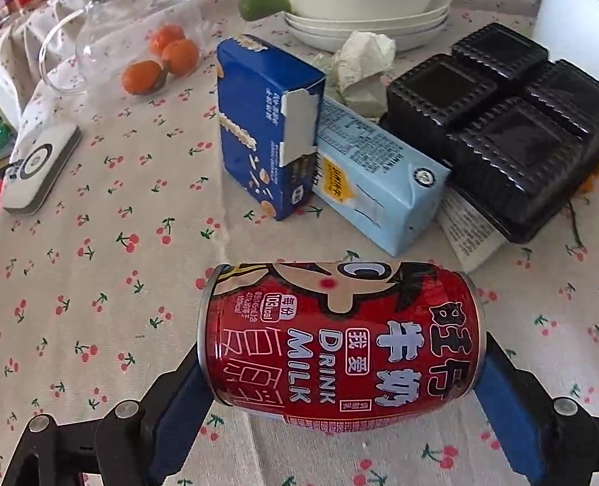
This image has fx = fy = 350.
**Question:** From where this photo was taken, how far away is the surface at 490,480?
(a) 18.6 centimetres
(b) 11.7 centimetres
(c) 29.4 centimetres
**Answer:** b

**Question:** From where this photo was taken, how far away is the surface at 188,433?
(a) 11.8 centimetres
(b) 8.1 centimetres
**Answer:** b

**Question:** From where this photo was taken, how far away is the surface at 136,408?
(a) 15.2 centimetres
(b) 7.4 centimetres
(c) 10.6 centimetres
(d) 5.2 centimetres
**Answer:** b

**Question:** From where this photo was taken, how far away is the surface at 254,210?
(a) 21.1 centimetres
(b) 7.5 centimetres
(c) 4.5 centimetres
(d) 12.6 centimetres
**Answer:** a

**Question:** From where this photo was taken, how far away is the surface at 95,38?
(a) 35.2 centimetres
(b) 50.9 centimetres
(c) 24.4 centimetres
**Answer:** c

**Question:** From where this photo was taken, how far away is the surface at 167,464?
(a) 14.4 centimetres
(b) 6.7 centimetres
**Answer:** b

